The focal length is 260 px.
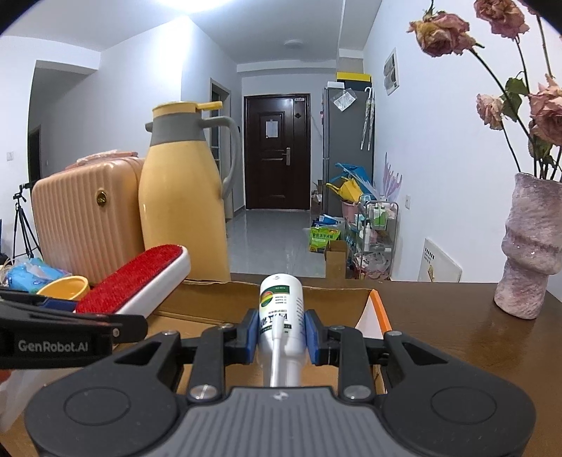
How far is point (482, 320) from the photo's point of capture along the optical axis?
1.063 feet

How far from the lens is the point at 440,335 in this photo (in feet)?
1.00

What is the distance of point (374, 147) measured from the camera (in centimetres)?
250.3

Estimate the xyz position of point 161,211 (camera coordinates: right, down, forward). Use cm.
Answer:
(-17.5, -6.2, 34.8)

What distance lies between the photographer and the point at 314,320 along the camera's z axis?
119 millimetres

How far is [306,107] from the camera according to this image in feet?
13.09

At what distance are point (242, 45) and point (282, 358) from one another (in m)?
4.16

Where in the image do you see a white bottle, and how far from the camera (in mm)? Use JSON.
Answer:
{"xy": [281, 309], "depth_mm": 135}

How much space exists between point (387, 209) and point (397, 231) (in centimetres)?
19.3

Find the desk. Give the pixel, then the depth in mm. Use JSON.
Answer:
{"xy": [439, 316], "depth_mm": 349}

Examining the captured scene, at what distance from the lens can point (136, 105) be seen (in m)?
2.25

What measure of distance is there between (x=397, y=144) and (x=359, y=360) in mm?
2086

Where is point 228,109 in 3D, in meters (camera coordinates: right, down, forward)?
(-0.845, -2.263, 3.605)

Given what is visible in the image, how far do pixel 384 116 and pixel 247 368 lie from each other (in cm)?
244.5

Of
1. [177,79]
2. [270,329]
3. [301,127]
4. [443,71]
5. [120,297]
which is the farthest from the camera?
[301,127]

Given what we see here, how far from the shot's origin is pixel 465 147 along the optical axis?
812mm

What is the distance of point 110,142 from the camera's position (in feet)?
7.96

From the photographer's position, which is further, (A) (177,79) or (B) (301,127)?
(B) (301,127)

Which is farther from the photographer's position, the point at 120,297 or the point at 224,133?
the point at 224,133
